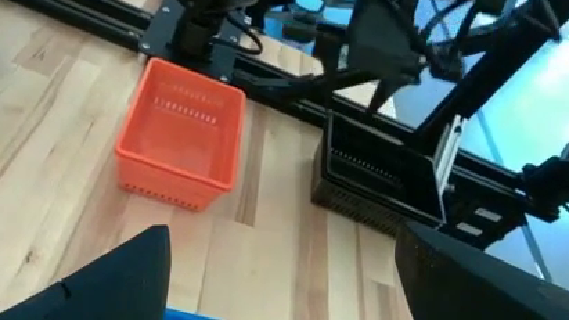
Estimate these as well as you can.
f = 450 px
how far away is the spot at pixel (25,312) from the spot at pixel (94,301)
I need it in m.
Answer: 0.010 m.
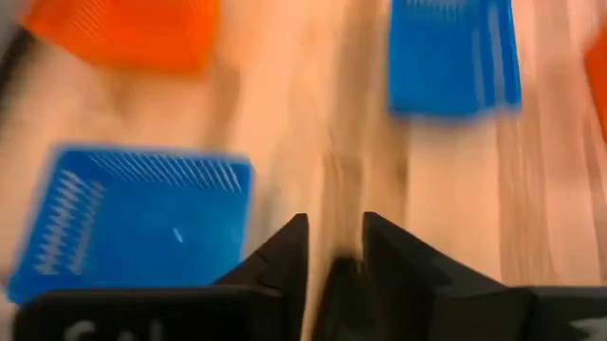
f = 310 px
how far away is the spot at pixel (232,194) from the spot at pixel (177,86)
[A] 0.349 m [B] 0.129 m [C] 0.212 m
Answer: B
